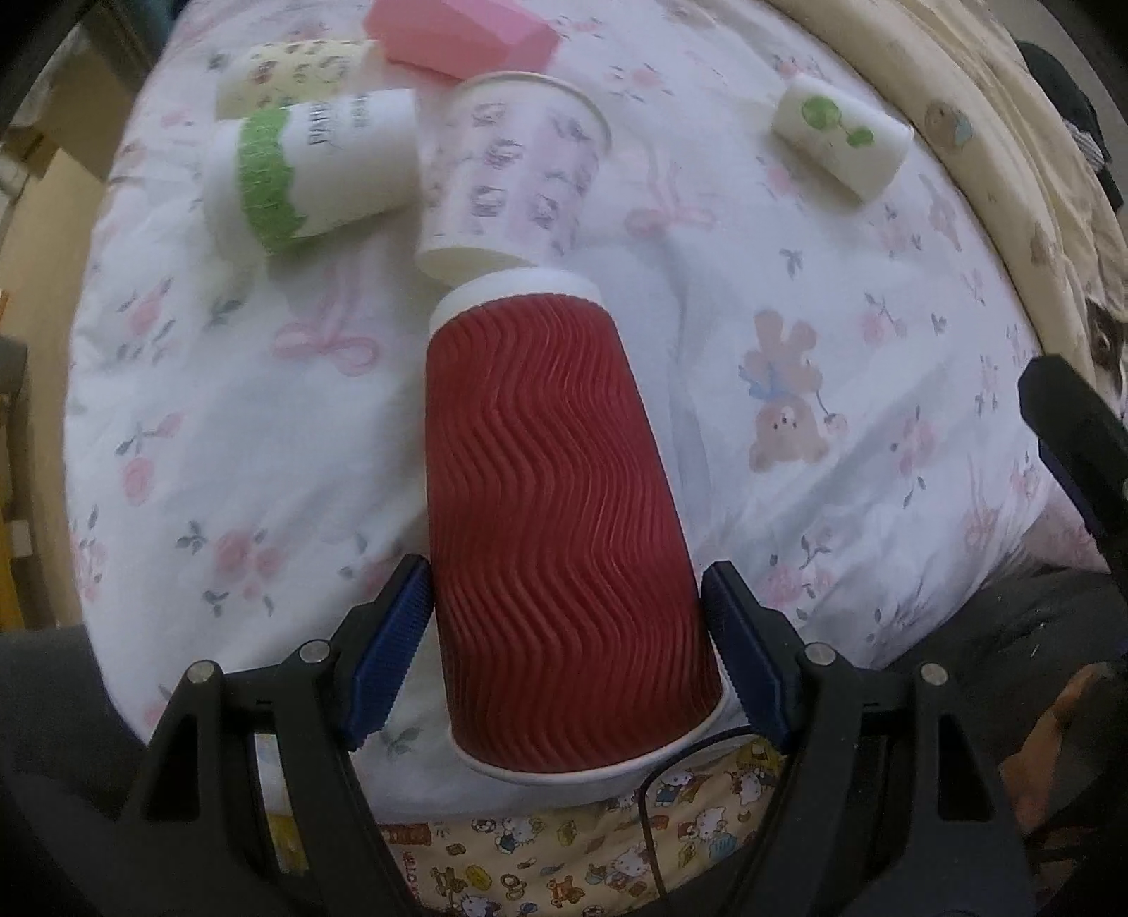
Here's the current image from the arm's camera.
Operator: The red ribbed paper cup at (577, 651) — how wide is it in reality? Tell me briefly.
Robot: Maybe 6.2 cm.
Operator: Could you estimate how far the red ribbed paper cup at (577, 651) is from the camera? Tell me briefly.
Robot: Depth: 8.2 cm.
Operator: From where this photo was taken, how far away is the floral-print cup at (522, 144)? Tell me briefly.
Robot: Roughly 11.3 cm from the viewpoint.
